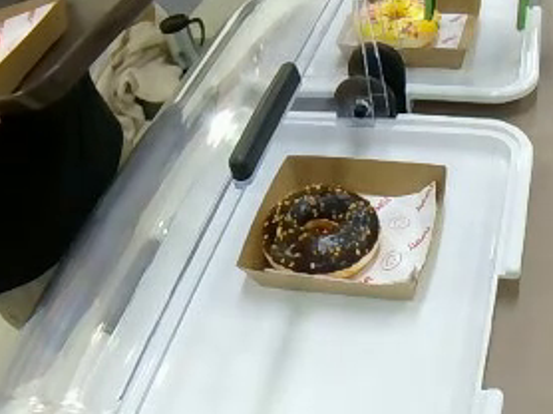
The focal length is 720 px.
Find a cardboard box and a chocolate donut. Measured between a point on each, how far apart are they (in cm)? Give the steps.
Cardboard box: at (374, 178), depth ≈ 60.5 cm
Chocolate donut: at (323, 229), depth ≈ 56.1 cm
Gap in the image plane ≈ 6.1 cm
Depth gap = 60.5 − 56.1 = 4.4 cm
Straight-line distance = √(gap in the image plane² + depth gap²) = √(6.1² + 4.4²) = 7.5 cm
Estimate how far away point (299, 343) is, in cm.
52.2
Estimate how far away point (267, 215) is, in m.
0.576
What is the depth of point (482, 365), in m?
0.475
